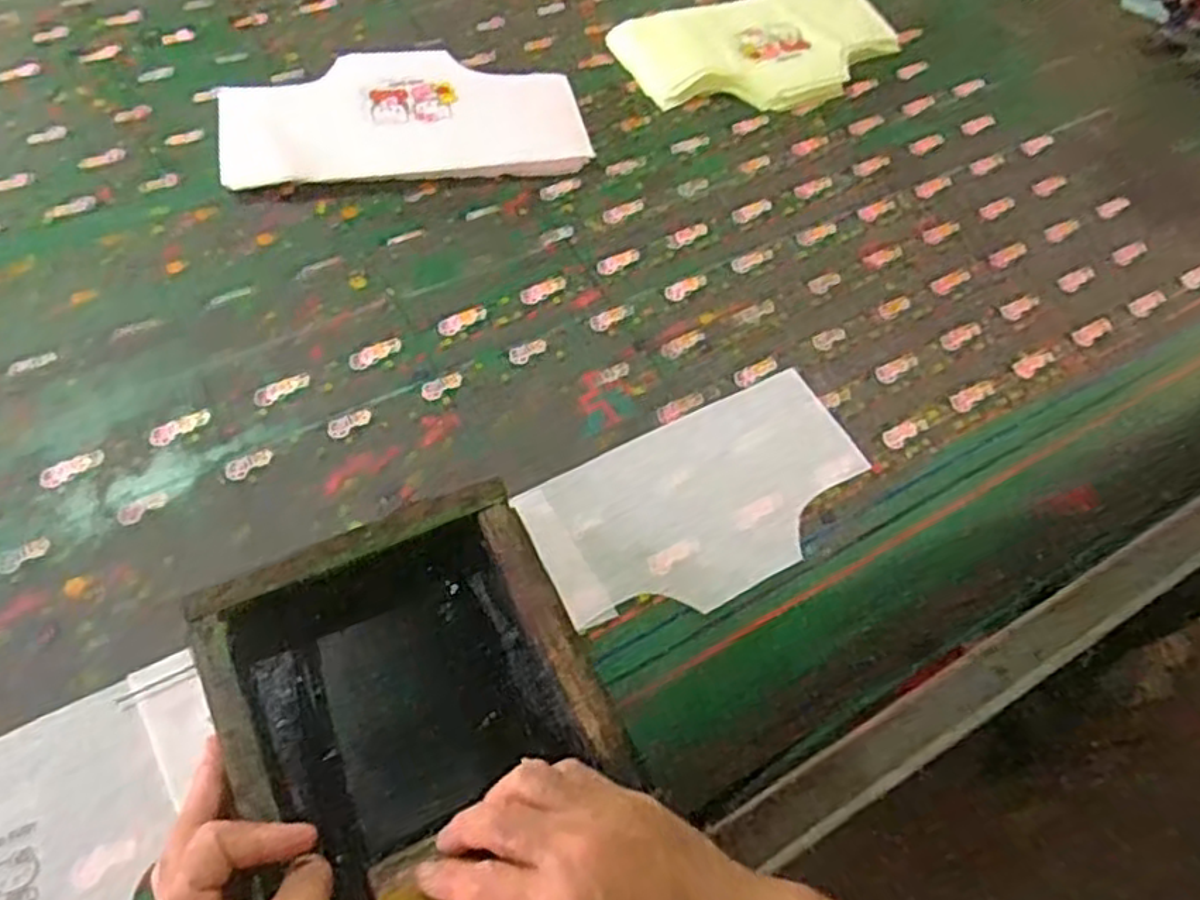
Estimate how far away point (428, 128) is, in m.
0.825
